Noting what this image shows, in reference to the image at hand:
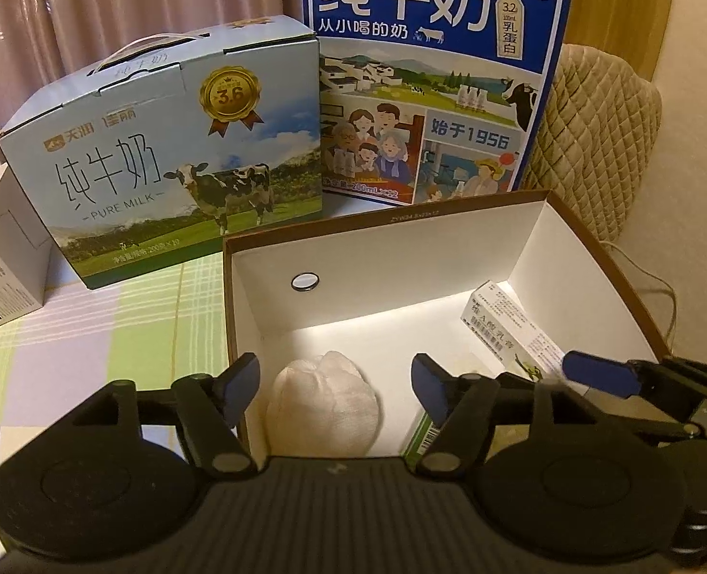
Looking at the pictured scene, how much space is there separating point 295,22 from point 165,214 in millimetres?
206

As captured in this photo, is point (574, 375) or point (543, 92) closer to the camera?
point (574, 375)

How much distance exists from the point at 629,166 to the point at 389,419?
646 millimetres

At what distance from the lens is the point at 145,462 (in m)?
0.06

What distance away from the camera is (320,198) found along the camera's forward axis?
34.9 cm

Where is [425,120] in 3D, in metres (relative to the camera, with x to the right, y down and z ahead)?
(0.069, -0.155, 0.307)

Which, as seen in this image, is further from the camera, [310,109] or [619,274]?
[310,109]

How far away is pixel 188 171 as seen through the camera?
0.871 feet

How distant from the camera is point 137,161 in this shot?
9.31 inches

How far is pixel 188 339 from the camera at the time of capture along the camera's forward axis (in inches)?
11.37

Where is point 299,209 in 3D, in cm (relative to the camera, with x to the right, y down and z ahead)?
(-5.4, -7.7, 34.9)

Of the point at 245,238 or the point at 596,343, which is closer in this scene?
the point at 245,238

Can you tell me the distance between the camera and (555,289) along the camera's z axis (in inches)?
10.48

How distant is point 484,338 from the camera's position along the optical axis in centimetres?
29.0

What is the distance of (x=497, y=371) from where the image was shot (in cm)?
27.9

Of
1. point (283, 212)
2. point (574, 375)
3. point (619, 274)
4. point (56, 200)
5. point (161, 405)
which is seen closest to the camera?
point (161, 405)

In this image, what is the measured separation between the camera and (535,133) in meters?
0.28

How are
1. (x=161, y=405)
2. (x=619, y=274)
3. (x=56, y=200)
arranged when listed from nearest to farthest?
(x=161, y=405) < (x=619, y=274) < (x=56, y=200)

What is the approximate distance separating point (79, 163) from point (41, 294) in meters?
0.20

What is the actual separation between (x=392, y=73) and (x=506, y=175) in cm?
15.0

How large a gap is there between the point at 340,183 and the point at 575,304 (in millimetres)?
274

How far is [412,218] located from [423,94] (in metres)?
0.14

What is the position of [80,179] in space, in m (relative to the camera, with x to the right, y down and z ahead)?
(-0.223, -0.087, 0.222)
